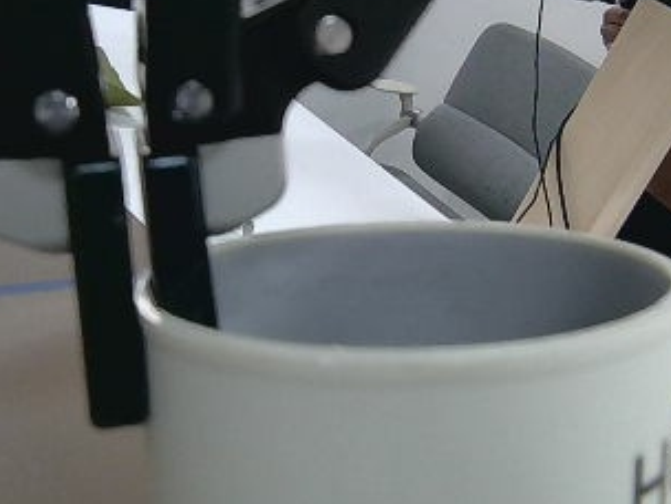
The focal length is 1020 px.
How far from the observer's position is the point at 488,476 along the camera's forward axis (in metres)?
0.121

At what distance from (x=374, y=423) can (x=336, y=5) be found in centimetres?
5.4

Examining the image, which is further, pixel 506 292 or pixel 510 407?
pixel 506 292

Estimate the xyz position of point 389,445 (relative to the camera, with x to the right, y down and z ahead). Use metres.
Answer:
(0.006, 0.022, 0.119)

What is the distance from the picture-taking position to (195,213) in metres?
0.137

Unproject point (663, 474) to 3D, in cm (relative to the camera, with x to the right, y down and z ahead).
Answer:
(4.5, 3.0, 14.0)

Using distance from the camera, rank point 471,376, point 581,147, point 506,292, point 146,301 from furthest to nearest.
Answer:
1. point 581,147
2. point 506,292
3. point 146,301
4. point 471,376

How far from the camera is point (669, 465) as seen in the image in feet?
0.467

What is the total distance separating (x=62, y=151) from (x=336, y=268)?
0.216 ft

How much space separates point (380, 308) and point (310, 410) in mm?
70

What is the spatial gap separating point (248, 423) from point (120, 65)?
1.308 meters

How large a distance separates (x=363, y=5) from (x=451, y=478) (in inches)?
2.39

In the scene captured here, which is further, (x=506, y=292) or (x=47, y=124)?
(x=506, y=292)

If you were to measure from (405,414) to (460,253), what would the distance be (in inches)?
2.69

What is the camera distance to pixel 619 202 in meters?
1.227

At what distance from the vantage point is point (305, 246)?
17.8cm

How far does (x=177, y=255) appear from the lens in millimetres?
138

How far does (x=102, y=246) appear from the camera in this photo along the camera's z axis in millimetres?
134

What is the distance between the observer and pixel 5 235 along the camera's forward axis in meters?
0.135

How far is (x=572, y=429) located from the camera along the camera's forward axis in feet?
0.408

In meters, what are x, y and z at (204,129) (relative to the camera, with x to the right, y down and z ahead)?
(-0.017, -0.016, 0.134)

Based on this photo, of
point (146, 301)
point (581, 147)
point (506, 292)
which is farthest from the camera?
point (581, 147)

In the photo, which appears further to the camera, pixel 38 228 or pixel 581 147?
pixel 581 147
